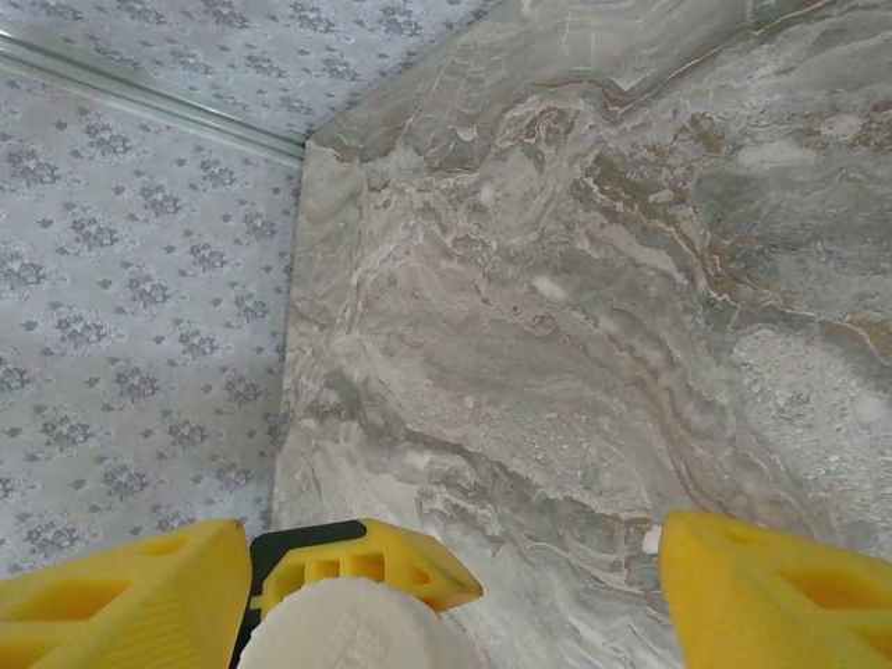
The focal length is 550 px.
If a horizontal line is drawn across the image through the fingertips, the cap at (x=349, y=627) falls below it.
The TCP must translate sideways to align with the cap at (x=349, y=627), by 2.0 cm left.
